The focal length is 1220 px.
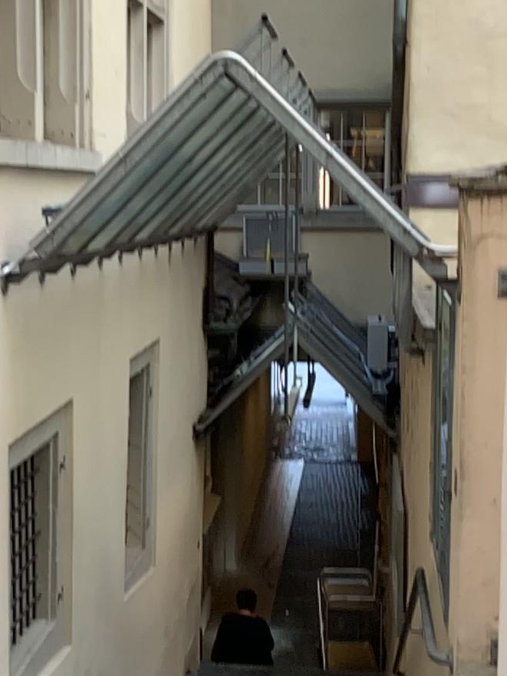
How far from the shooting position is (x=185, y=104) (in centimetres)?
487

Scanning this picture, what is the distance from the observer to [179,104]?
487 centimetres

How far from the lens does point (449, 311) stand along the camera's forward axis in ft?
15.2

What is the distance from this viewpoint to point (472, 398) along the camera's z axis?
14.9 ft

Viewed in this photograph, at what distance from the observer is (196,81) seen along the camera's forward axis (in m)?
4.85

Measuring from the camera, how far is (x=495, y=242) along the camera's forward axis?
4.43 m
